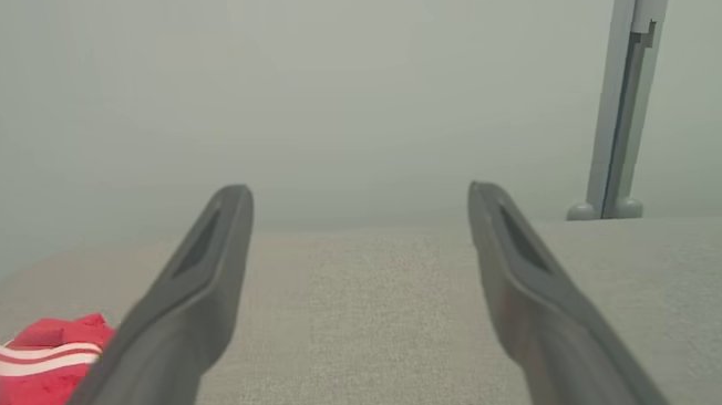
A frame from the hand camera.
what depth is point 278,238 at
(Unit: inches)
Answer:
20.4
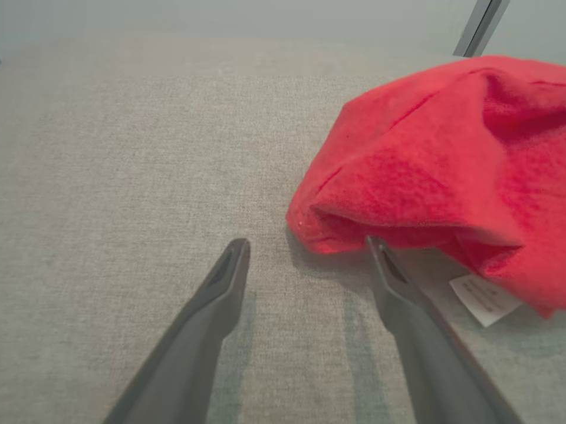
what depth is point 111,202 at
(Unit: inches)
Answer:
6.6
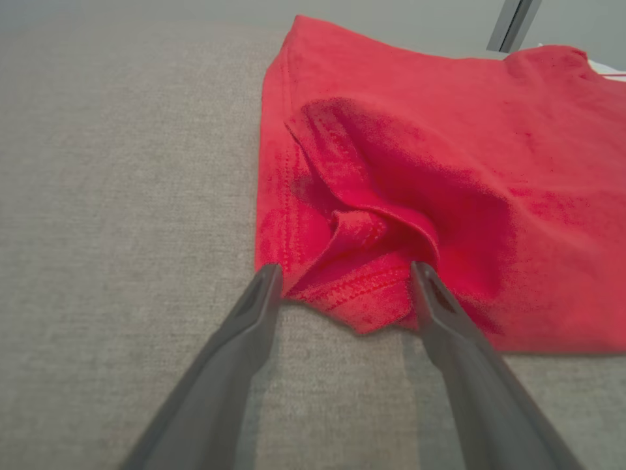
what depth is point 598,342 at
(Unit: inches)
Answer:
3.9
